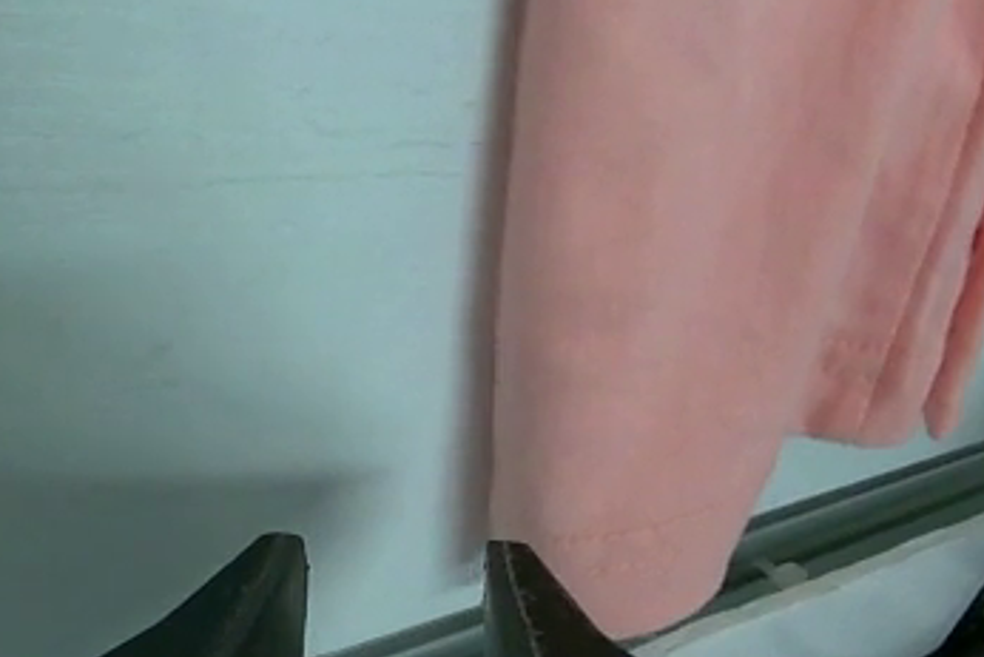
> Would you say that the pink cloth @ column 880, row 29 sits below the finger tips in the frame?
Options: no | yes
no
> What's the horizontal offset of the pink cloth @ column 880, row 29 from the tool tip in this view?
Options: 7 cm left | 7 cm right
7 cm right
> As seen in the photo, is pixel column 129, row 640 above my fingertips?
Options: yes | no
no
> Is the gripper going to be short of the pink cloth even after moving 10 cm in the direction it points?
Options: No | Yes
No
